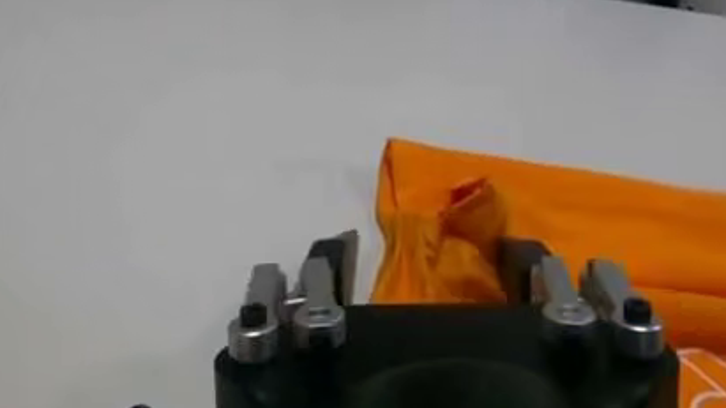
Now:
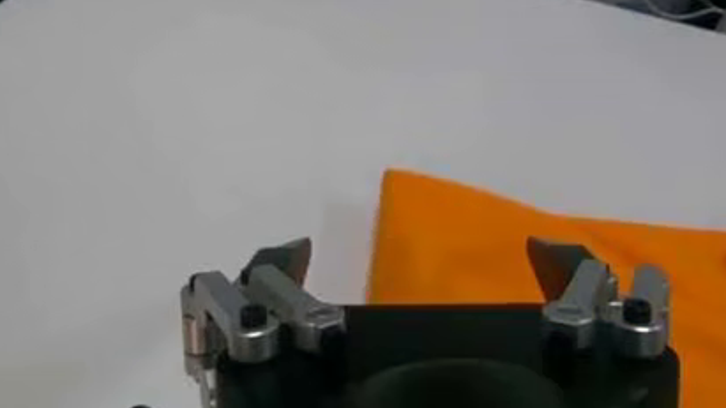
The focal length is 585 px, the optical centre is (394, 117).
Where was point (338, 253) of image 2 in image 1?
[223, 174]
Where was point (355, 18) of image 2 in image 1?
[268, 0]
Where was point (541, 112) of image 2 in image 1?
[458, 62]
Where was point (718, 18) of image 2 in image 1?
hidden
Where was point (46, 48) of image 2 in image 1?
out of view
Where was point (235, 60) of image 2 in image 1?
[134, 32]
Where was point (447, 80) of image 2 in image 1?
[361, 42]
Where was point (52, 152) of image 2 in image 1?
out of view
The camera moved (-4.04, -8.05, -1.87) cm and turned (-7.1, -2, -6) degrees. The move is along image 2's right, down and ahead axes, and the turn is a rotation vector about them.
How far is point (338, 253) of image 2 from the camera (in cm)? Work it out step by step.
Same point in image 1: (223, 174)
Lens distortion: small
Without the rotation = (223, 174) rotated by (7.1, 2, 6) degrees = (244, 84)
Shift in y = 84 − 253 = -169 px
Pixels from centre = 84 − 117 = -33 px
Depth = (focal length × move down − pixels from centre × move ahead) / shift = (585 × (-8.05) − (-33) × (-1.87)) / (-169) = (-4709.25 − 61.71) / (-169) = -4770.96 / (-169) = 28.2 cm
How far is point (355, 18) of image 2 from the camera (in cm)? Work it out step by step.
Same point in image 1: (268, 0)
Lens distortion: small
Without the rotation = (268, 0) rotated by (7.1, 2, 6) degrees = (302, -89)
Shift in y = -89 − 18 = -107 px
Pixels from centre = -89 − 117 = -206 px
Depth = (focal length × move down − pixels from centre × move ahead) / shift = (585 × (-8.05) − (-206) × (-1.87)) / (-107) = (-4709.25 − 385.22) / (-107) = -5094.47 / (-107) = 47.6 cm
